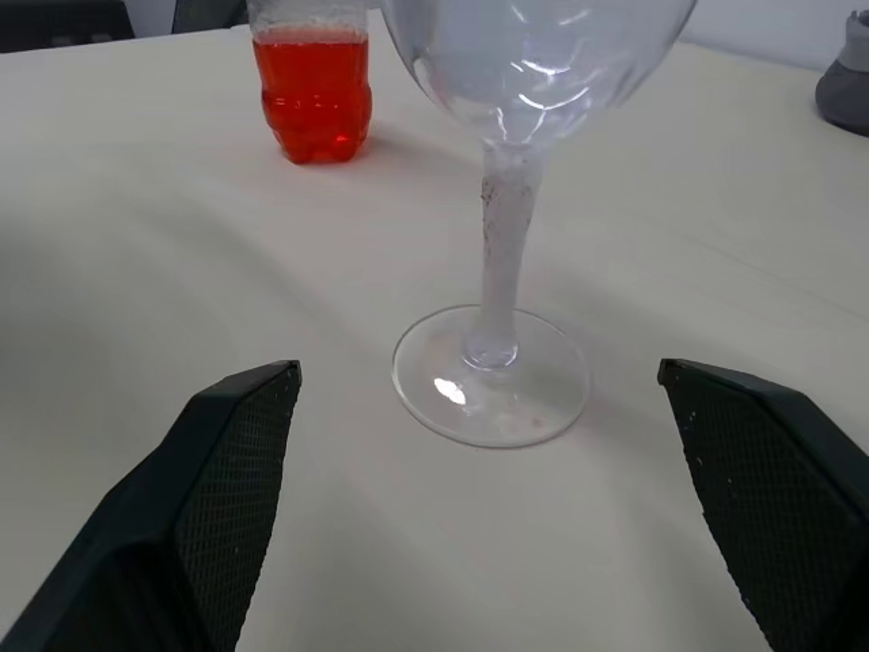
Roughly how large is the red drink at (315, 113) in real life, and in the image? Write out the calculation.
True span ≈ 7.0 cm
Endpoints: (309, 30), (319, 161)
Span in the image = √((319 - 309)² + (161 - 30)²) = 131 px
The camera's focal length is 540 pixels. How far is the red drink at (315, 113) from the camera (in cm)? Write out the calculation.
Distance from the camera = focal length · true span / span in the image = 540 · 7.0 / 131 = 28.9 cm
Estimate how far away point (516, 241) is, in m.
0.146
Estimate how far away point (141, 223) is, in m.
0.261
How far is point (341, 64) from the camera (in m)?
0.294
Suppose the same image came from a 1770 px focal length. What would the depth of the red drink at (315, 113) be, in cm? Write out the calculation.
Distance from the camera = focal length · true span / span in the image = 1770 · 7.0 / 131 = 94.6 cm
